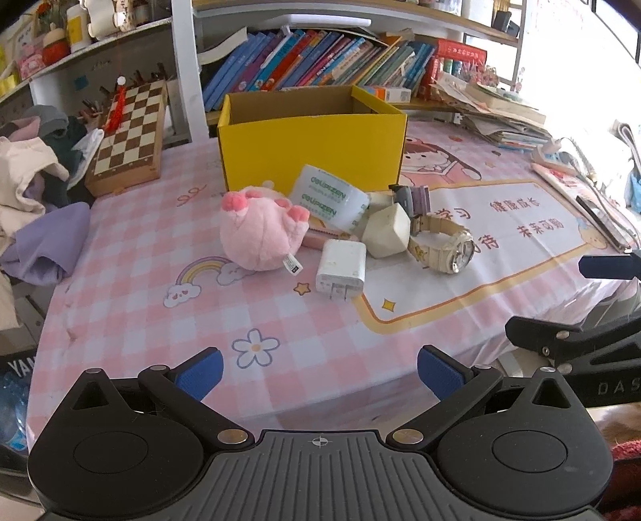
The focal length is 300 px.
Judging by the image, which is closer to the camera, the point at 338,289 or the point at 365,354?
the point at 365,354

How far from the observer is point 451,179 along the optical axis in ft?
1.504

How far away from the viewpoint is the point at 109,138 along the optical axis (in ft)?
1.386

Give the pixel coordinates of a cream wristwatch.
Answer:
[445, 245]

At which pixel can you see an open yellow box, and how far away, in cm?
(313,148), 34.1 cm

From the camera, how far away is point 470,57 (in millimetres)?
668

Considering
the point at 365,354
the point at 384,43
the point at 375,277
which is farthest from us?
the point at 384,43

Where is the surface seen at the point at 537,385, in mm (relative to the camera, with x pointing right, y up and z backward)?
(66, -33, -69)

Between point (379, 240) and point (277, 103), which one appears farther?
point (277, 103)

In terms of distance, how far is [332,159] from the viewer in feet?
1.177

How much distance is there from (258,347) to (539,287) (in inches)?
12.72

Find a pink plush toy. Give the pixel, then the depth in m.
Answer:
(261,233), 0.257 m

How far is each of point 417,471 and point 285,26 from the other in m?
0.709

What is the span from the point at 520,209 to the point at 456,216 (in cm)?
15.1

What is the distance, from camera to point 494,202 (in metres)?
0.415

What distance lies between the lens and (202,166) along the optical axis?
0.479 metres

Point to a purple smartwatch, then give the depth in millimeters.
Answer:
(413, 198), 323 millimeters

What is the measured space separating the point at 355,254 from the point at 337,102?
359mm

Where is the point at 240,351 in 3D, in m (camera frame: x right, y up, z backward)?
(-0.068, -0.063, -0.240)

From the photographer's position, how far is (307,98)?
18.45 inches

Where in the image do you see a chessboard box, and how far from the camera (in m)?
(128, 140), 0.426 m

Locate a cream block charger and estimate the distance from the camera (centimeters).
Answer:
(387, 231), 28.9 centimeters

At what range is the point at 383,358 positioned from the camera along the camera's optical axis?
0.778 feet
